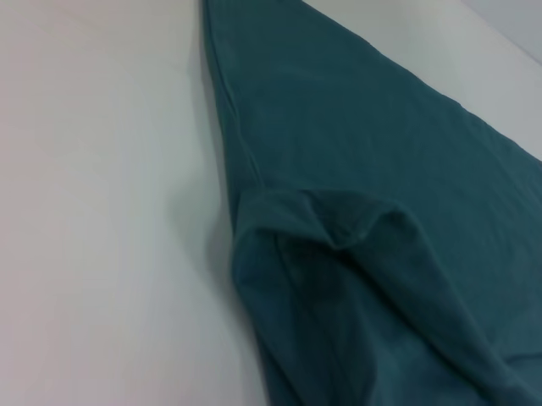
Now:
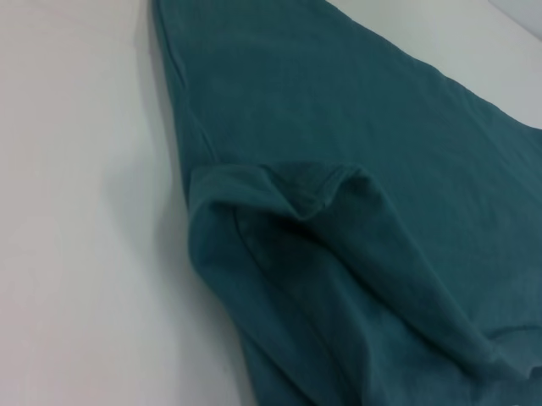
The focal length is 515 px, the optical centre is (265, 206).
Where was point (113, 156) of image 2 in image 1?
[173, 177]
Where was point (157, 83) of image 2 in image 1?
[209, 110]
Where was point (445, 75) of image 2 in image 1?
[466, 110]
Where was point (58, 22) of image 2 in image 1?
[124, 51]
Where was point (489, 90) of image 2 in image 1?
[507, 124]
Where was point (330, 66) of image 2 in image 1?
[361, 98]
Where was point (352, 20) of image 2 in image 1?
[381, 54]
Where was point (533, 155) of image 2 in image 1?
out of view
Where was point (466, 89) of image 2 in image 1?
[486, 123]
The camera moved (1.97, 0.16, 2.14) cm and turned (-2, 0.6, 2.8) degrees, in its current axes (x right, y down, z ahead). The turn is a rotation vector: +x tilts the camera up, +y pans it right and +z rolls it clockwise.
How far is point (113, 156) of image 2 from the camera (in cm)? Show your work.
In image 1: (173, 177)
Lens distortion: small
With the camera's turn undone = (173, 177) rotated by (2, -0.6, -2.8) degrees = (165, 164)
Shift in x = 165 - 113 = 52 px
Pixels from centre = 165 - 265 = -100 px
Depth = (focal length * move right - pixels from centre * move ahead) / shift = (515 * 1.97 - (-100) * 2.14) / 52 = (1014.55 - (-214)) / 52 = 1228.55 / 52 = 23.6 cm
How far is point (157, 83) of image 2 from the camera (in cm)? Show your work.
In image 1: (209, 110)
Lens distortion: small
With the camera's turn undone = (209, 110) rotated by (2, -0.6, -2.8) degrees = (198, 94)
Shift in x = 198 - 157 = 41 px
Pixels from centre = 198 - 265 = -67 px
Depth = (focal length * move right - pixels from centre * move ahead) / shift = (515 * 1.97 - (-67) * 2.14) / 41 = (1014.55 - (-143.38)) / 41 = 1157.93 / 41 = 28.2 cm
